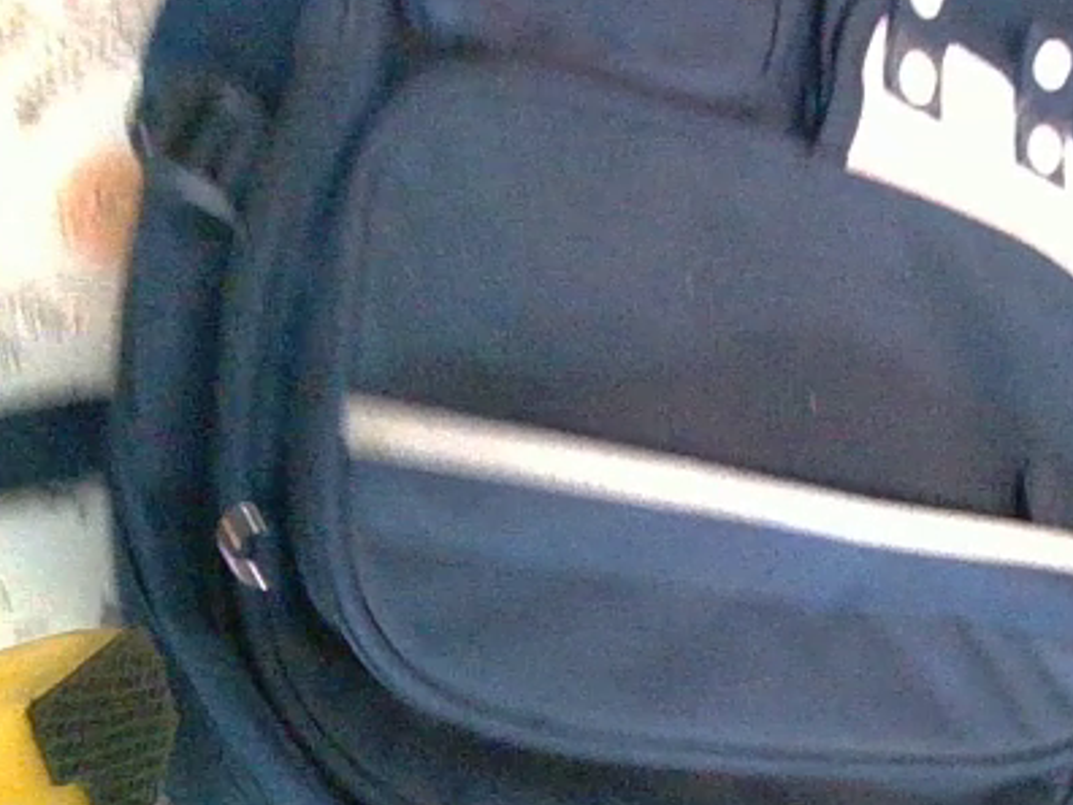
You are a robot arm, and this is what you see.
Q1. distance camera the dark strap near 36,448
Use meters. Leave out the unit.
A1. 0.268

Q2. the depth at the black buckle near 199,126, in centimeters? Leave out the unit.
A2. 26.3

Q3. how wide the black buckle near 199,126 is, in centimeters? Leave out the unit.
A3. 3.1

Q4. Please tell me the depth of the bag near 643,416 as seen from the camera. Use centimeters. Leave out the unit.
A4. 24.8

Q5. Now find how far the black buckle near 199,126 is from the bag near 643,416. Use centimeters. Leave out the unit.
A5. 13.3

